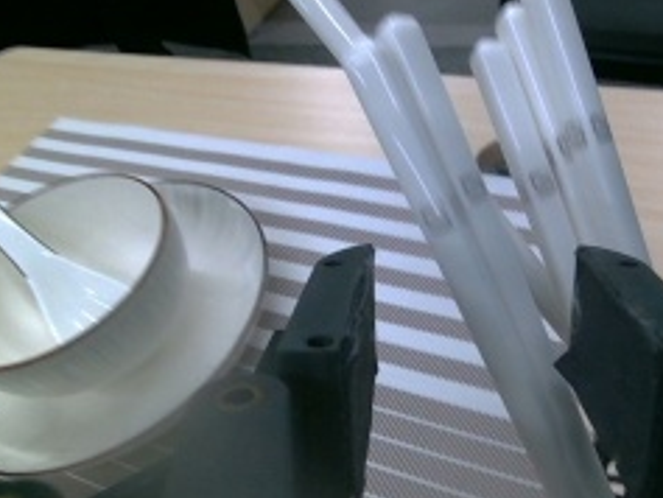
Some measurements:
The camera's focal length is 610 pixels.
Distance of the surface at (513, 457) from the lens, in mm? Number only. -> 251
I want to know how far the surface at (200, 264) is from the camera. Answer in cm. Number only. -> 37
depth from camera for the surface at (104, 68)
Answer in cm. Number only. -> 59
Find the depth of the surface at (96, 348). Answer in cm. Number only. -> 27
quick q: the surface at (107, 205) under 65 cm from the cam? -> Yes
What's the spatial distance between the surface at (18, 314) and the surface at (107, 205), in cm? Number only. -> 7
